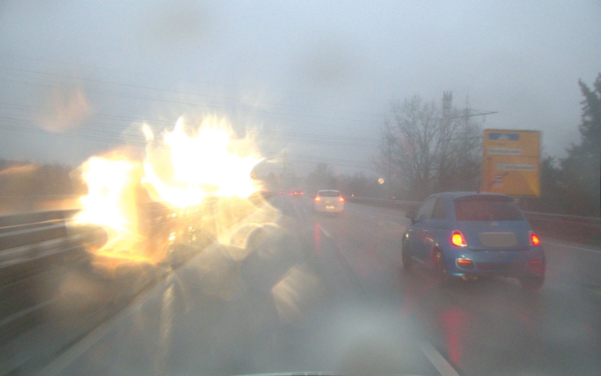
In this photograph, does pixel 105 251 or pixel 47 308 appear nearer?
pixel 47 308

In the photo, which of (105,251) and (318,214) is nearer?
(105,251)

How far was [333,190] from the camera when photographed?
90.3 feet

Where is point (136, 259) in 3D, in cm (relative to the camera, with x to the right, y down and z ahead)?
(-346, 145, 1038)

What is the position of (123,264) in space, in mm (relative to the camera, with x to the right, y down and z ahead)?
(-3368, 1401, 9374)

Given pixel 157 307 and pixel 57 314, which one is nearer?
pixel 57 314

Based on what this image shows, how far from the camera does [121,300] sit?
7.00 meters

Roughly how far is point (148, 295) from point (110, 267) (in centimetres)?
234

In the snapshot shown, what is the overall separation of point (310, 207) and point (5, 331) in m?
22.4

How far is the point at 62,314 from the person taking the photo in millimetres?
6134

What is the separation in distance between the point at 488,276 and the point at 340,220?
2072 centimetres

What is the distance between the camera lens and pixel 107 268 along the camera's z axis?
8.99m

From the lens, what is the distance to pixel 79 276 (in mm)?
7884

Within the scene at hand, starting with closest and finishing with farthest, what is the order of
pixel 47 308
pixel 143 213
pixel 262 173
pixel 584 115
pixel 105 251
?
pixel 47 308 < pixel 105 251 < pixel 143 213 < pixel 584 115 < pixel 262 173

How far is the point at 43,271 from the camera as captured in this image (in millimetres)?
5877

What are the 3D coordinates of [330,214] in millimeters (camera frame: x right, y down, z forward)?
(1344, 1518, 27135)

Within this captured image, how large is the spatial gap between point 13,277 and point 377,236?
165ft

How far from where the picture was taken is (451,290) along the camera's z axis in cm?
697

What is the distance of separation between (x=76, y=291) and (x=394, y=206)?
48744 millimetres

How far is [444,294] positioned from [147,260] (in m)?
6.40

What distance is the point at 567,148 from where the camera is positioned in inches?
1004

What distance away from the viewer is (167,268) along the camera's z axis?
9281 millimetres

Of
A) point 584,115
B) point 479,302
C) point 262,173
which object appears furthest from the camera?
point 262,173
